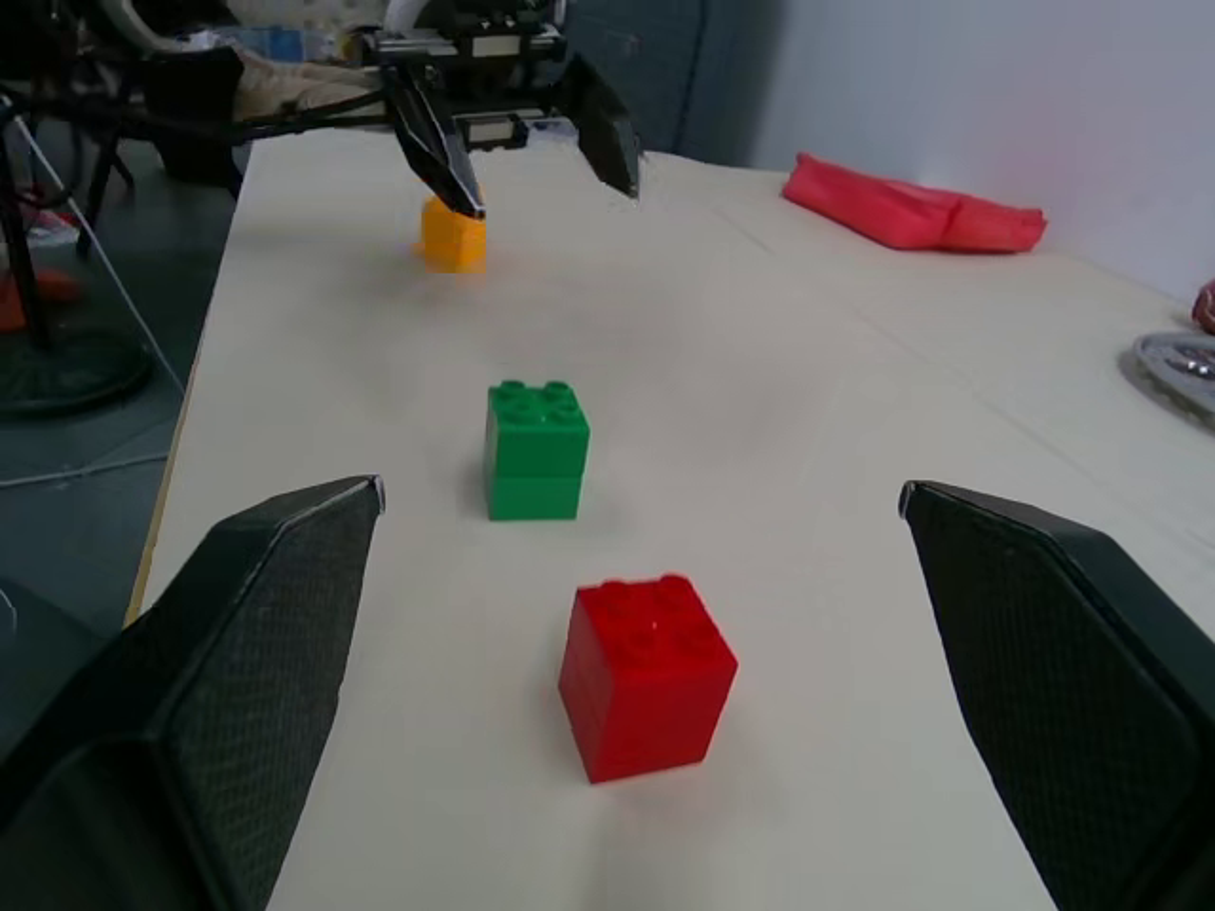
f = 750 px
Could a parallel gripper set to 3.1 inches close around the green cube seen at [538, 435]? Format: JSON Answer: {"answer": true}
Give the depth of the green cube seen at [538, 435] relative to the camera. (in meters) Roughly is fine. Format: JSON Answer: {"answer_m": 0.23}
